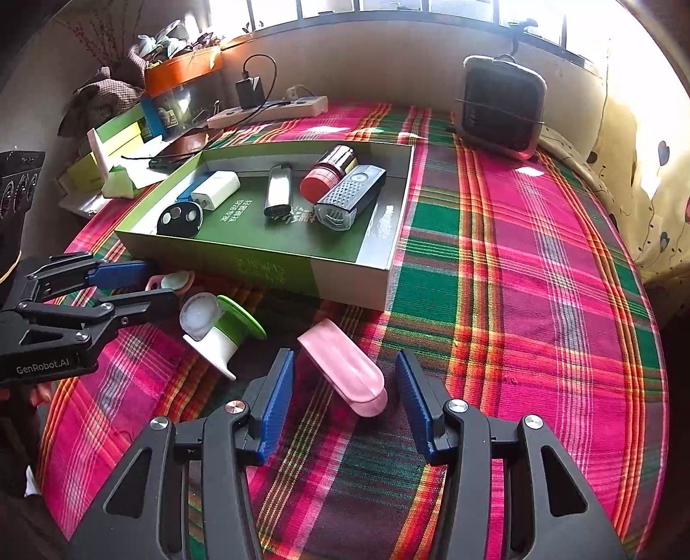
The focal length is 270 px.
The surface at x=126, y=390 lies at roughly 4.7 in from the camera.
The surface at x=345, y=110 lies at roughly 15.8 in from the camera.
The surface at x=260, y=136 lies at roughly 13.3 in from the camera.
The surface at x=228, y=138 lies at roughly 14.6 in from the camera.
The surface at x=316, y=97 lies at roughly 16.0 in from the camera.
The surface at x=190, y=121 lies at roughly 19.5 in from the camera.
